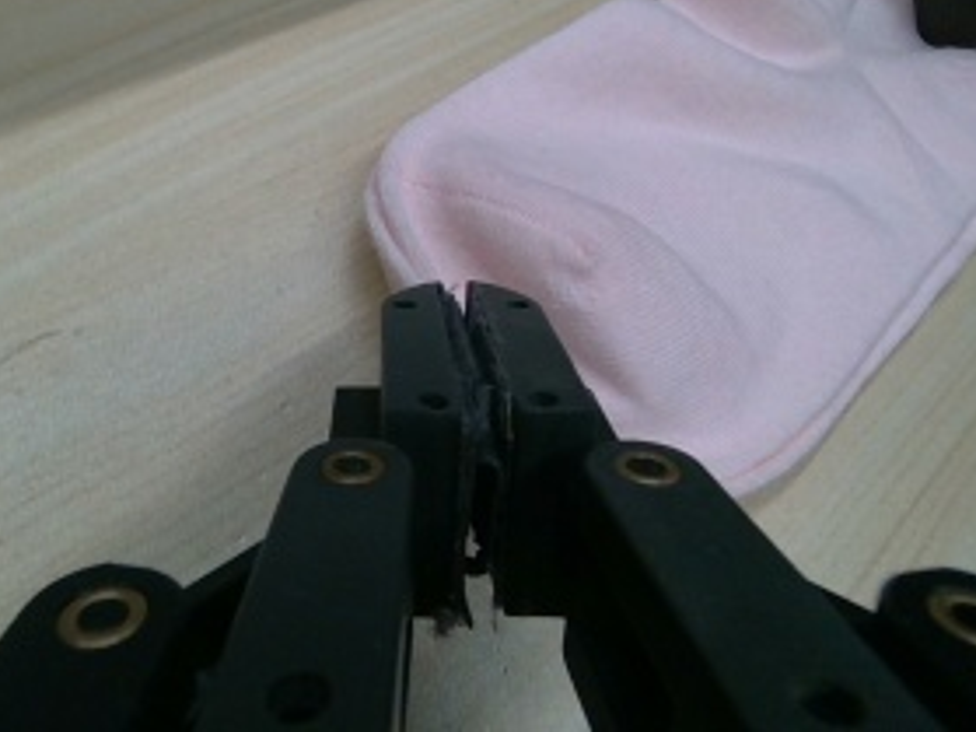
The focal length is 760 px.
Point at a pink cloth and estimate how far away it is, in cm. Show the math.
Pixel: (729, 173)
Endpoints: (564, 29), (895, 346)
Size in the image = sqrt((895 - 564)**2 + (346 - 29)**2) = 458 px
Physical size ~ 8.7 cm
Depth = focal length * physical size / size in the image = 760 * 8.7 / 458 = 14.4 cm
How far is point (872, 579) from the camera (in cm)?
11.6
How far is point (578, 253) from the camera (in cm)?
11.0
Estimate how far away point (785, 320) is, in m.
0.127
